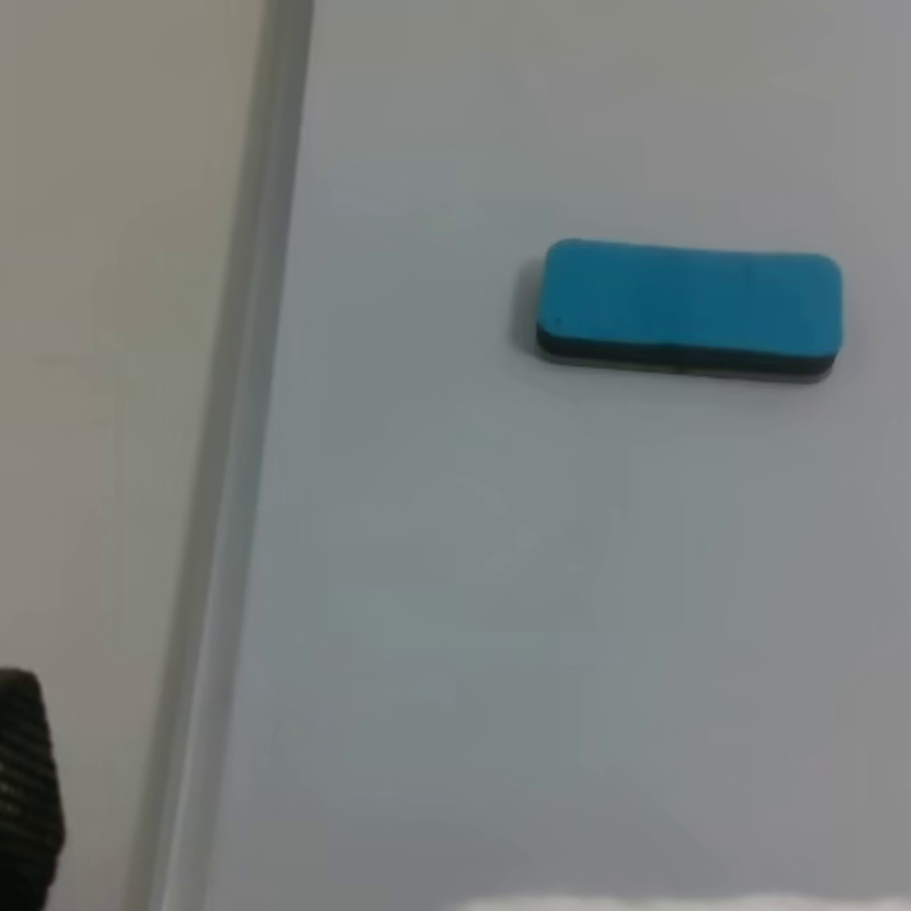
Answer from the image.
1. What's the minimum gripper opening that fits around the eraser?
1.7 in
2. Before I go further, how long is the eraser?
4.0 in
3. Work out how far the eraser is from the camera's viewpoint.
16.0 in
